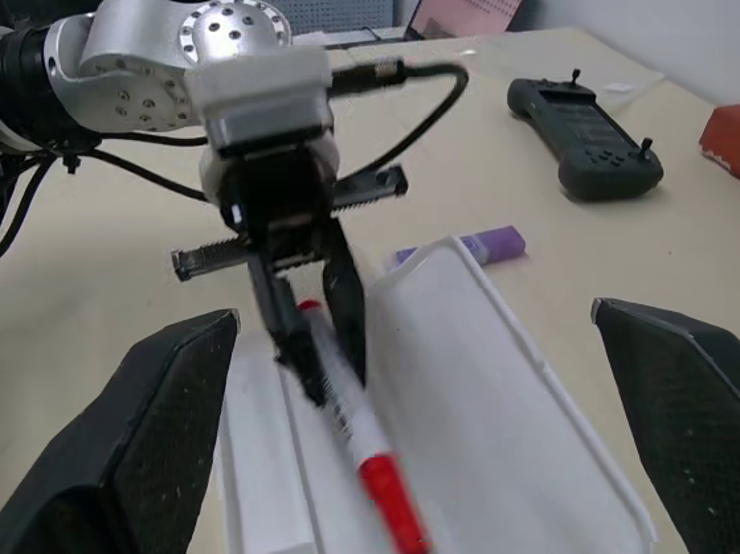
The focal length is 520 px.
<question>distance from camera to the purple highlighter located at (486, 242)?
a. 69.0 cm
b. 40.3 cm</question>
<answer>b</answer>
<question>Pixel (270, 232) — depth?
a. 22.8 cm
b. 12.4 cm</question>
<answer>a</answer>
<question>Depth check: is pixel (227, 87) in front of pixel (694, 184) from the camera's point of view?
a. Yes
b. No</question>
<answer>a</answer>
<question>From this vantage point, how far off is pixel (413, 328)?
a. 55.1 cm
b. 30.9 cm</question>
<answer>b</answer>
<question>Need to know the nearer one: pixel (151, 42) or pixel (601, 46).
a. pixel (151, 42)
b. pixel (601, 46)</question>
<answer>a</answer>
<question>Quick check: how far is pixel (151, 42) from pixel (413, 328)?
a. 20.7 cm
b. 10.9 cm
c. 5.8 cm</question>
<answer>a</answer>
